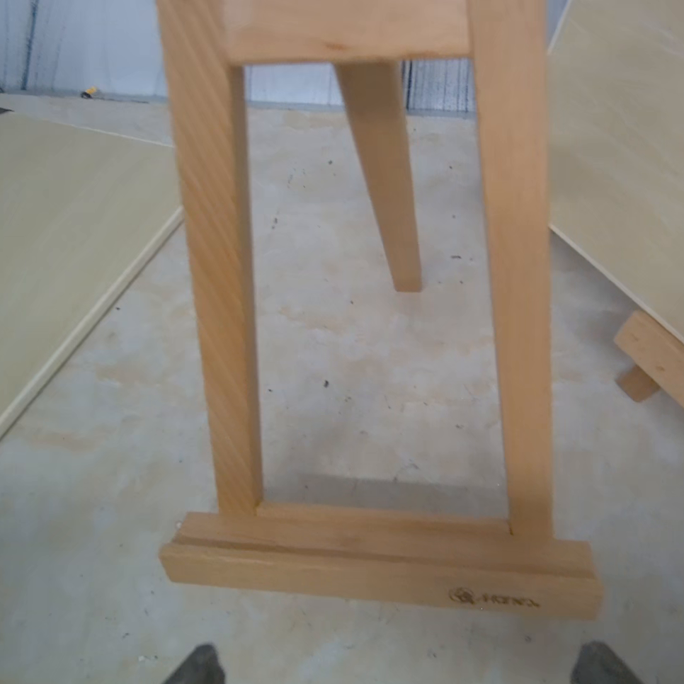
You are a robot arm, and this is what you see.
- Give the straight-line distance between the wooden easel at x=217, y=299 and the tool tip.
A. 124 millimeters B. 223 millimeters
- A
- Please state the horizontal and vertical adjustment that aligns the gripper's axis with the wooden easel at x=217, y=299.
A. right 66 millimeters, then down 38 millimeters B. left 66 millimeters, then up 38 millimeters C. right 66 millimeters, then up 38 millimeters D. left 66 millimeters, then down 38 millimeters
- B
